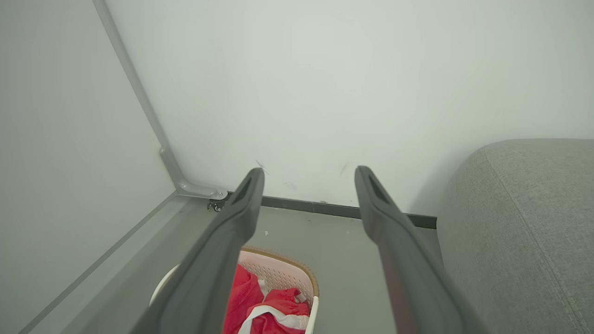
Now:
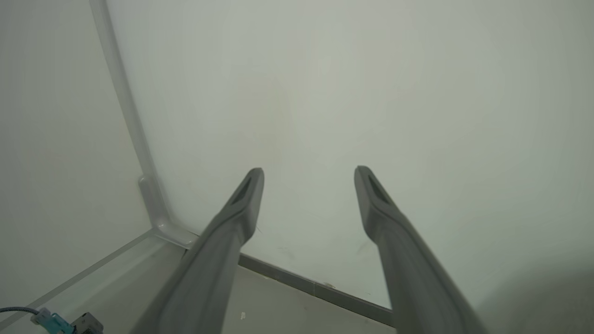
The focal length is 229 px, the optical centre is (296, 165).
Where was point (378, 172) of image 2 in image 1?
[348, 112]
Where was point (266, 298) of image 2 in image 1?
[279, 221]
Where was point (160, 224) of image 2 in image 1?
[183, 185]
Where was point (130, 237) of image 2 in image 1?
[161, 198]
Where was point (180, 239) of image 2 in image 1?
[203, 192]
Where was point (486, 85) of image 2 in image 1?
[409, 43]
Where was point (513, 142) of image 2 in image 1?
[429, 79]
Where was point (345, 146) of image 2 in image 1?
[323, 97]
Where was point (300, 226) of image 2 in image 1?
[298, 163]
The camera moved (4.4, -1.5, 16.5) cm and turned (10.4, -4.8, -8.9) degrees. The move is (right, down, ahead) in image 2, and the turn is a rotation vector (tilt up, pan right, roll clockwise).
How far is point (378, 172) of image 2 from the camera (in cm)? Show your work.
In image 1: (348, 112)
Lens distortion: small
Corrected for the turn = (348, 112) rotated by (-10.4, 4.8, 8.9) degrees = (372, 164)
Parallax in y = 164 - 172 = -8 px, too small to triangulate
Depth by eye ≈ 38.4 cm
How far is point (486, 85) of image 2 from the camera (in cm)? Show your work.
In image 1: (409, 43)
Lens distortion: small
Corrected for the turn = (409, 43) rotated by (-10.4, 4.8, 8.9) degrees = (439, 107)
Parallax in x = 439 - 486 = -47 px
Pixels from centre = 439 - 296 = 143 px
Depth = (focal length · move right - pixels from centre · move ahead) / parallax = (229 · 4.4 - 143 · 16.5) / (-47) = (1007.6 - 2359.5) / (-47) = -1351.9 / (-47) = 28.8 cm
